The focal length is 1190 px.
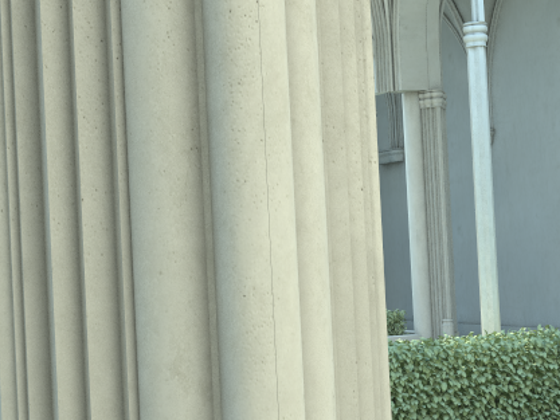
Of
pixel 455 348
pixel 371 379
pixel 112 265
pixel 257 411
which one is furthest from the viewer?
pixel 455 348

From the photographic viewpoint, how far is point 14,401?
1.87 m

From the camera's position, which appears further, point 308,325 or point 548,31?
point 548,31

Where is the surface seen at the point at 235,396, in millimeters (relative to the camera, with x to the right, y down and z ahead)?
(-66, 275, 1750)

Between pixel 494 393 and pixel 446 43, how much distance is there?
48.2ft

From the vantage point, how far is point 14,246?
188 centimetres

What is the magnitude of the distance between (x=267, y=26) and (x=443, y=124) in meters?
15.9

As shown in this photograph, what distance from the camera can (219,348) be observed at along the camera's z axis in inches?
70.5

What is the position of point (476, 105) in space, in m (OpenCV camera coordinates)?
(1.98, -1.06, 12.34)

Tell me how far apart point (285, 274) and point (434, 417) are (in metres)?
9.16

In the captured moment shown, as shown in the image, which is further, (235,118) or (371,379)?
(371,379)

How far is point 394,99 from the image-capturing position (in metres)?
26.3

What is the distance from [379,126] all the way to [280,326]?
82.6 feet

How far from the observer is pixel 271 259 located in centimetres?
176

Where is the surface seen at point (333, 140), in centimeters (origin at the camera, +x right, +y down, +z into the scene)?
(9, -12, 203)

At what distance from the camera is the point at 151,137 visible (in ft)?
5.92

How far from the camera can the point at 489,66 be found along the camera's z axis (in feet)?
76.2

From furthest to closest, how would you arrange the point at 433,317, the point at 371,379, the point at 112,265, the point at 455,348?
the point at 433,317 > the point at 455,348 > the point at 371,379 > the point at 112,265

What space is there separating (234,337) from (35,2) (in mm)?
629

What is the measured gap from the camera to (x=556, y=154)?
2150 cm

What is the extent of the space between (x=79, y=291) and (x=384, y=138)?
81.6ft

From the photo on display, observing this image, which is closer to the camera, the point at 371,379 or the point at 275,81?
the point at 275,81

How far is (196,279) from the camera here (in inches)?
70.9
